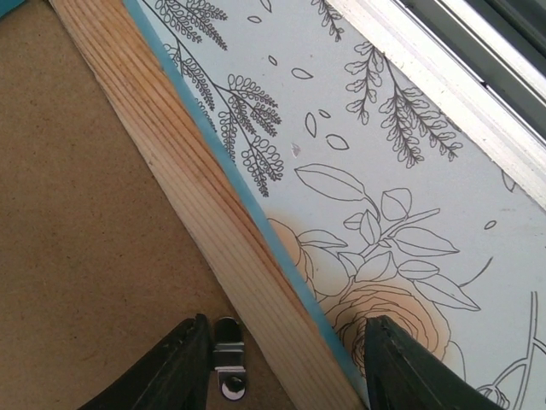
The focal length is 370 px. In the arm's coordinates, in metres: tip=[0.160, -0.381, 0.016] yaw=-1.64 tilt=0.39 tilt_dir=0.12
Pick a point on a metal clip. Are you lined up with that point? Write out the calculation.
Metal clip: at (229, 350)
Where the gripper would land: (289, 323)
Error right in the picture ≈ -0.018 m
Error up in the picture ≈ -0.007 m
Picture right, in the arm's axes = (cos(yaw), sin(yaw)) = (cos(-1.64), sin(-1.64)) = (-0.069, -0.998)
Picture up, in the arm's axes = (-sin(yaw), cos(yaw)) = (0.998, -0.069)
Move = error right × picture right + error up × picture up = -0.018 × (-0.069, -0.998) + (-0.007) × (0.998, -0.069) = (-0.006, 0.018) m
New position = tip + move = (0.160, -0.381) + (-0.006, 0.018) = (0.154, -0.363) m
Distance to move = √((-0.006)² + 0.018²) = 0.019 m
Lined up (within 0.02 m)? 0.019 < 0.02, so yes
